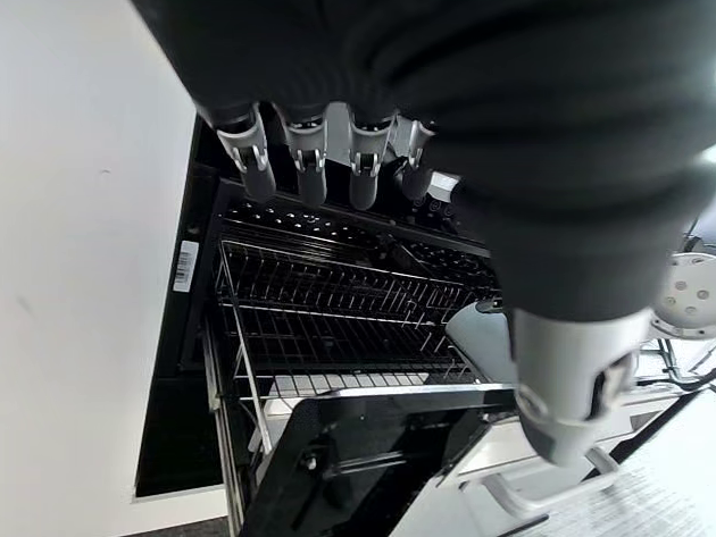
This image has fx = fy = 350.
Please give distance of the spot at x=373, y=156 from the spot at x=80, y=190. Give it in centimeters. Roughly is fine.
Close to 27 cm.

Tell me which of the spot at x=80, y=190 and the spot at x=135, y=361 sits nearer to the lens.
It's the spot at x=80, y=190.

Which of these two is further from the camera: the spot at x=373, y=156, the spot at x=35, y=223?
The spot at x=35, y=223 is the more distant one.

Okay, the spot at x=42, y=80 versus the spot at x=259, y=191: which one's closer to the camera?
The spot at x=259, y=191, it seems.

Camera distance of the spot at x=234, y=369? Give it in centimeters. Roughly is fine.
Roughly 35 cm.

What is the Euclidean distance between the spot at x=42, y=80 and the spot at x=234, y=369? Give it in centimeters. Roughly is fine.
Around 27 cm.

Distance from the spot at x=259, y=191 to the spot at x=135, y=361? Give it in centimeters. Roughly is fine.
Just about 33 cm.

